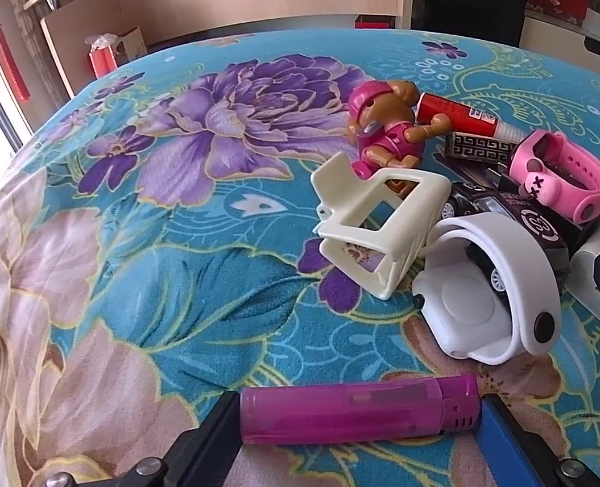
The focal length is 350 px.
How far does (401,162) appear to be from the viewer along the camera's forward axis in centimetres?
15.6

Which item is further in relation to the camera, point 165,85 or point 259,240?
point 165,85

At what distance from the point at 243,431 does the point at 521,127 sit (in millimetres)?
262

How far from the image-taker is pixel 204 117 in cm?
25.2

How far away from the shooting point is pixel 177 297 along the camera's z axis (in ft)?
0.481

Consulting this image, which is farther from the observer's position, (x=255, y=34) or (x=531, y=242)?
(x=255, y=34)

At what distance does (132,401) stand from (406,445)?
4.18 inches

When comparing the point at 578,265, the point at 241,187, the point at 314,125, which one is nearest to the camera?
the point at 578,265

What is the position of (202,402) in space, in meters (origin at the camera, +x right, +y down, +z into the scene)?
(-0.038, 0.056, 0.116)

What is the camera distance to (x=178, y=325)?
0.137 metres

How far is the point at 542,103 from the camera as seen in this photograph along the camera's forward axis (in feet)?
0.764

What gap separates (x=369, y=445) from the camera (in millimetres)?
98

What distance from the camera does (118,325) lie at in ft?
0.467

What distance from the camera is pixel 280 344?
0.126 metres

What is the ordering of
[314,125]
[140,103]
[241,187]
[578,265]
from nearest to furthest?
[578,265], [241,187], [314,125], [140,103]

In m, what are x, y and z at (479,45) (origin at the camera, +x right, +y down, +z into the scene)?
(0.181, -0.229, 0.305)

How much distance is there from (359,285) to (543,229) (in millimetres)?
78

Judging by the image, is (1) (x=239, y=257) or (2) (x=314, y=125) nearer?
(1) (x=239, y=257)

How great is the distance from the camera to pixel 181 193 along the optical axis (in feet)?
0.638

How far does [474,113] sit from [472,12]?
43.96 inches

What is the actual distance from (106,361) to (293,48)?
330 mm

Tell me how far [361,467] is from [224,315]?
3.10 inches

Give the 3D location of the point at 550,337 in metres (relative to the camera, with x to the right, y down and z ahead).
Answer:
(0.075, 0.026, 0.083)
